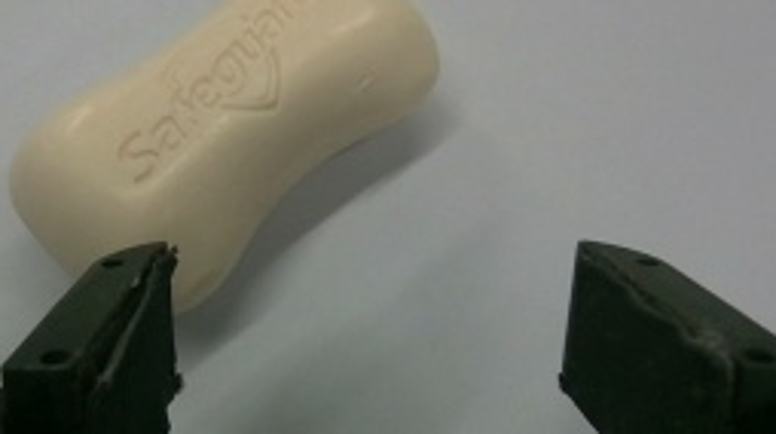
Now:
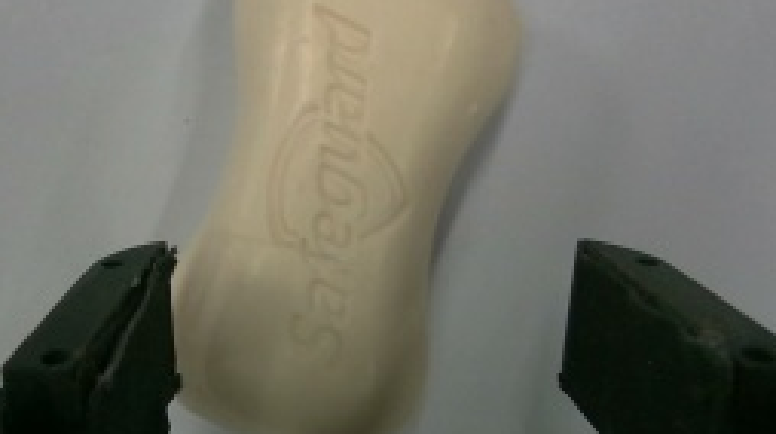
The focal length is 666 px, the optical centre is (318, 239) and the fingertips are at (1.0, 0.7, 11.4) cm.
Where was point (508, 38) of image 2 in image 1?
[419, 58]
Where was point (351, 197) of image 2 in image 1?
[234, 79]
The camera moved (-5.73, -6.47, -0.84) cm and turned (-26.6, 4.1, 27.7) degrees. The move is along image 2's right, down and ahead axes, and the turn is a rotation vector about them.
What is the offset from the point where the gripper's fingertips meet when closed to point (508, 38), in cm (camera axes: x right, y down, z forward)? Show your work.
Same point in image 1: (419, 58)
Lens distortion: small
With the camera's turn undone = (419, 58) rotated by (26.6, -4.1, -27.7) degrees = (181, -367)
Parallax in y = -367 − 38 = -405 px
Pixels from centre = -367 − 239 = -606 px
Depth = (focal length × move down − pixels from centre × move ahead) / parallax = (666 × (-6.47) − (-606) × (-0.84)) / (-405) = (-4309.02 − 509.04) / (-405) = -4818.06 / (-405) = 11.9 cm
Right of the camera = (x − centre x) × depth / focal length = (508 − 318) × 11.9 / 666 = 3.4 cm
Down from the camera = (y − centre y) × depth / focal length = (38 − 239) × 11.9 / 666 = -3.6 cm
Offset = (right, down, depth) − fingertips = (3.4, -3.6, 11.9) − (1.0, 0.7, 11.4) = (2.4, -4.3, 0.5) cm
Between the fingers? no
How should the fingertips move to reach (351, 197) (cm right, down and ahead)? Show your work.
Same point in image 1: (234, 79)
Lens distortion: small
With the camera's turn undone = (234, 79) rotated by (26.6, -4.1, -27.7) degrees = (-10, -218)
Parallax in y = -218 − 197 = -415 px
Pixels from centre = -218 − 239 = -457 px
Depth = (focal length × move down − pixels from centre × move ahead) / parallax = (666 × (-6.47) − (-457) × (-0.84)) / (-415) = (-4309.02 − 383.88) / (-415) = -4692.9 / (-415) = 11.3 cm
Right of the camera = (x − centre x) × depth / focal length = (351 − 318) × 11.3 / 666 = 0.6 cm
Down from the camera = (y − centre y) × depth / focal length = (197 − 239) × 11.3 / 666 = -0.7 cm
Offset = (right, down, depth) − fingertips = (0.6, -0.7, 11.3) − (1.0, 0.7, 11.4) = (-0.4, -1.4, -0.1) cm
Between the fingers? maybe
